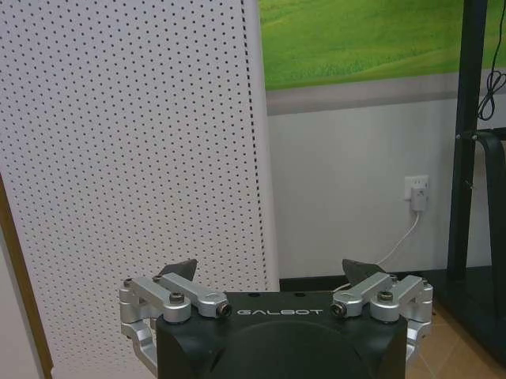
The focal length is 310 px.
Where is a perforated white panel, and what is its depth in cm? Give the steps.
Pixel: (134, 158)
Opposite edges: (7, 193), (266, 175)
Apparent size = sqrt((266 - 7)^2 + (193 - 175)^2) = 260 px
Physical size: about 53.4 cm
Distance = focal length * physical size / apparent size = 310 * 53.4 / 260 = 63.7 cm
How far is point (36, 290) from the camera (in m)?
0.688
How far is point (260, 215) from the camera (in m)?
0.628
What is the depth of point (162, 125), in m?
0.590
